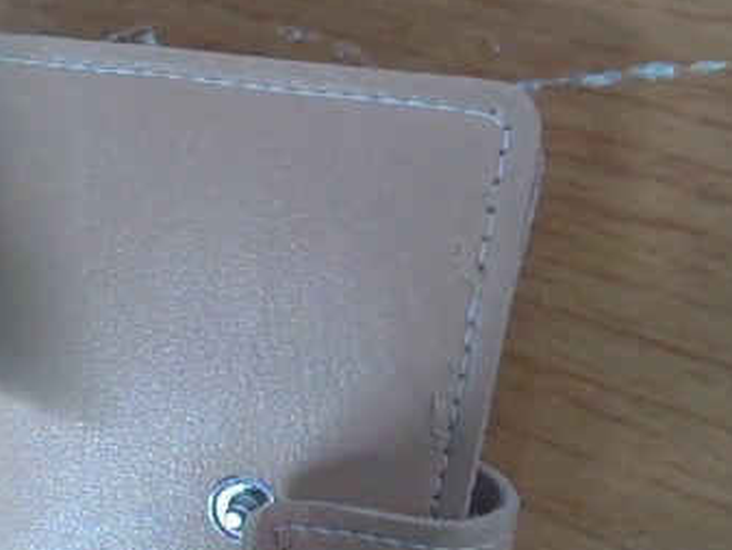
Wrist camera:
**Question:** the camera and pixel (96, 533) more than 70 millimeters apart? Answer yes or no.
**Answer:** yes

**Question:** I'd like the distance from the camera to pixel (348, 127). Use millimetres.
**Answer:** 91 millimeters

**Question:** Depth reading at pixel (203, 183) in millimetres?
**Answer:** 94 millimeters

